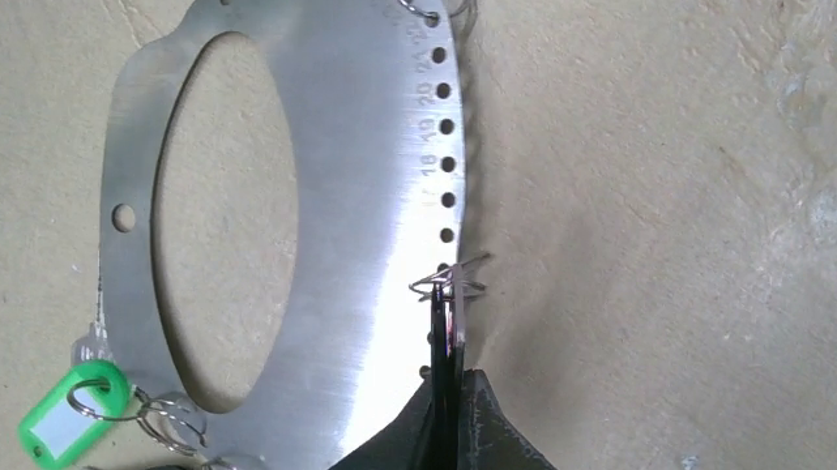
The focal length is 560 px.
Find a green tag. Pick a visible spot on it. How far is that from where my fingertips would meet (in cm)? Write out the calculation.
Where the fingertips would meet: at (457, 379), depth ≈ 14.8 cm
Green tag: at (58, 432), depth ≈ 18.2 cm
Forward = object depth − fingertip depth = 18.2 − 14.8 = 3.4 cm
Right of the fingertips ≈ -13.3 cm
Down from the fingertips ≈ 2.4 cm
Distance = √(forward² + right² + down²) = √(3.4² + (-13.3)² + 2.4²) = 13.9 cm
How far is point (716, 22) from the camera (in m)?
0.151
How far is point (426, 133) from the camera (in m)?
0.159
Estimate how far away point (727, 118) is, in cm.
15.3
